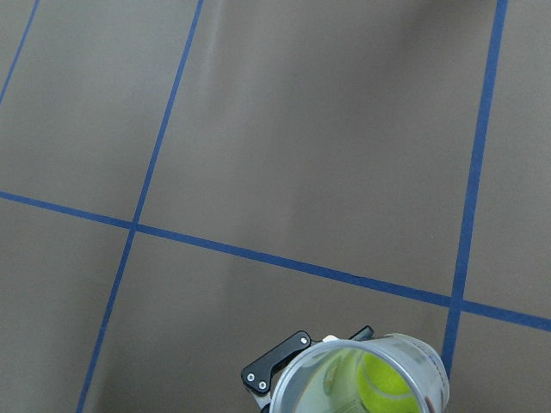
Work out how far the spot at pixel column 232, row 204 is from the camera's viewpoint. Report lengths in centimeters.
48.4
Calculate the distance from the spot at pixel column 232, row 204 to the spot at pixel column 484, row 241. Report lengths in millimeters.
274
